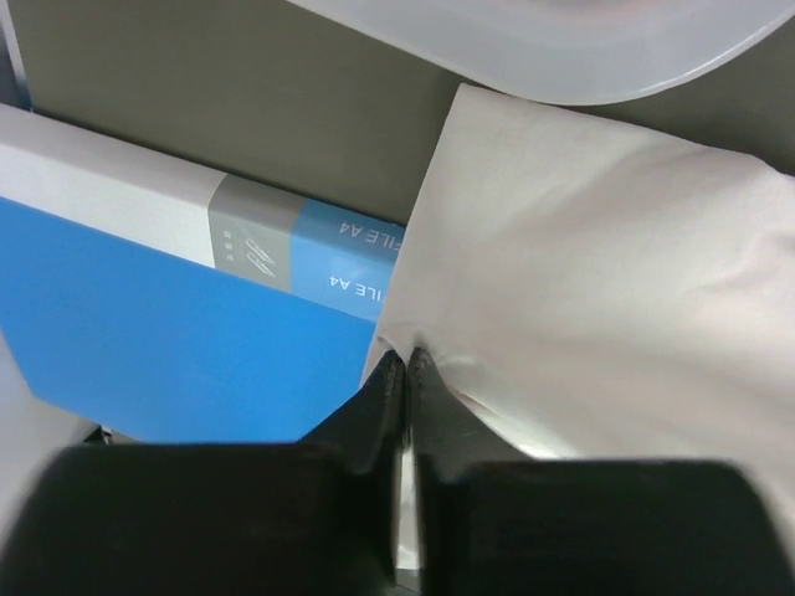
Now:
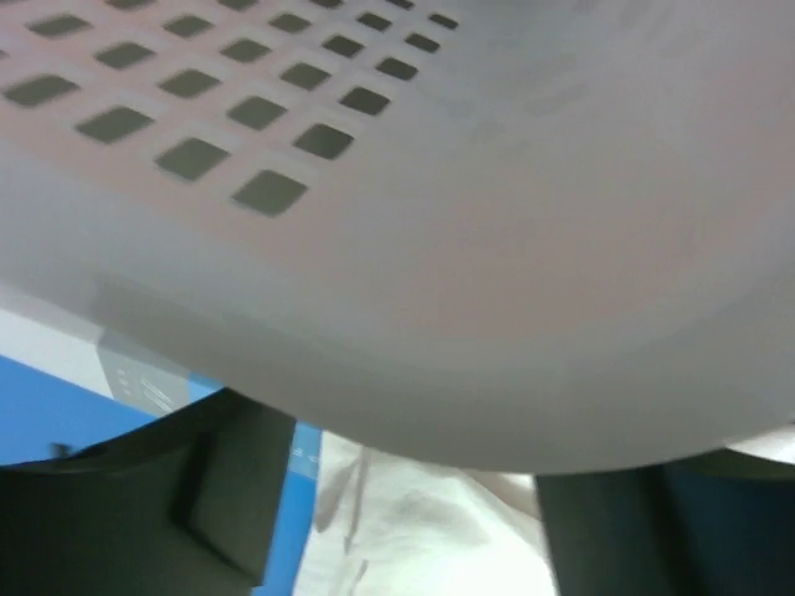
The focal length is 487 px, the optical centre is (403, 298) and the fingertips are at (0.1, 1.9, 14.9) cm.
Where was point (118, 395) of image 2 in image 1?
[220, 262]
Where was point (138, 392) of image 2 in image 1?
[241, 256]
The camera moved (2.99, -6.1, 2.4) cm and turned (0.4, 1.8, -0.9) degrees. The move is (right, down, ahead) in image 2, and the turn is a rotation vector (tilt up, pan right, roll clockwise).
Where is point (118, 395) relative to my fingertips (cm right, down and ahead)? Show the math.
Match in image 1: (220, 262)
Lens distortion: small
With the camera's turn undone = (220, 262) rotated by (-0.4, -1.8, 0.9) degrees = (203, 262)
Shift in y = 262 - 395 = -133 px
Pixels from centre = 262 - 298 = -36 px
Depth = (focal length * move down - pixels from centre * move ahead) / shift = (487 * (-6.1) - (-36) * 2.4) / (-133) = (-2970.7 - (-86.4)) / (-133) = -2884.3 / (-133) = 21.7 cm
Right of the camera ≈ -12.9 cm
Down from the camera ≈ 4.4 cm
From the fingertips = (right, down, depth) - fingertips = (-12.9, 4.4, 21.7) - (0.1, 1.9, 14.9) = (-13.0, 2.5, 6.8) cm
Between the fingers? no
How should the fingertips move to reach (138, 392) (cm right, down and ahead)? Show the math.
Match in image 1: (241, 256)
Lens distortion: small
With the camera's turn undone = (241, 256) rotated by (-0.4, -1.8, 0.9) degrees = (225, 256)
Shift in y = 256 - 392 = -136 px
Pixels from centre = 256 - 298 = -42 px
Depth = (focal length * move down - pixels from centre * move ahead) / shift = (487 * (-6.1) - (-42) * 2.4) / (-136) = (-2970.7 - (-100.8)) / (-136) = -2869.9 / (-136) = 21.1 cm
Right of the camera = (x - centre x) * depth / focal length = (138 - 403) * 21.1 / 487 = -11.5 cm
Down from the camera = (y - centre y) * depth / focal length = (392 - 298) * 21.1 / 487 = 4.1 cm
From the fingertips = (right, down, depth) - fingertips = (-11.5, 4.1, 21.1) - (0.1, 1.9, 14.9) = (-11.6, 2.2, 6.2) cm
Between the fingers? no
